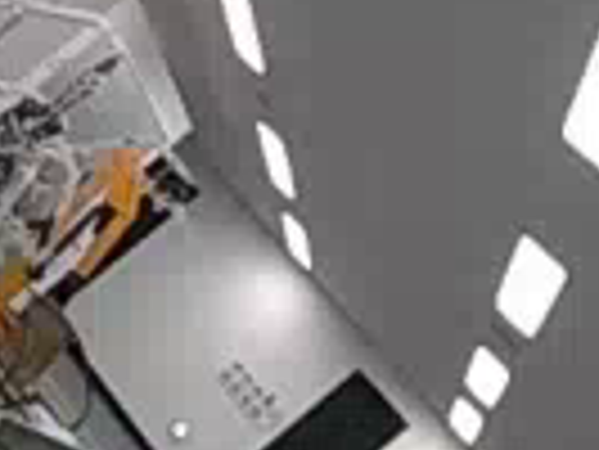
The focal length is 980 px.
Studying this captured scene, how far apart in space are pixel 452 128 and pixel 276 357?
12.673 ft

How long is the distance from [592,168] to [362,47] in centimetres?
139.5

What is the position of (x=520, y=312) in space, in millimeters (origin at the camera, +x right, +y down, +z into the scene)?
(1171, 475, 5686)

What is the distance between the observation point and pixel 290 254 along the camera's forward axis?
8316mm

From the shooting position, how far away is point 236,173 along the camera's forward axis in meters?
8.449

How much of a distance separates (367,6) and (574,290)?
1660mm

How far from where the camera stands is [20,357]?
4.503 m

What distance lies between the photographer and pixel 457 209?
5.408 meters

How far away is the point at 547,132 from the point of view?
4045 millimetres

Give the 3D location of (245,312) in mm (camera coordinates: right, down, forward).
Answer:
(-477, 718, 8147)

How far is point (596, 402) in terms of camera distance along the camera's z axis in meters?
5.712

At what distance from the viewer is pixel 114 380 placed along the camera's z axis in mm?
7853

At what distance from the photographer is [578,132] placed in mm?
3677

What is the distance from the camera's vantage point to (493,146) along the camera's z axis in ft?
14.769

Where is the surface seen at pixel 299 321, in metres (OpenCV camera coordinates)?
(-0.039, 0.793, 8.243)
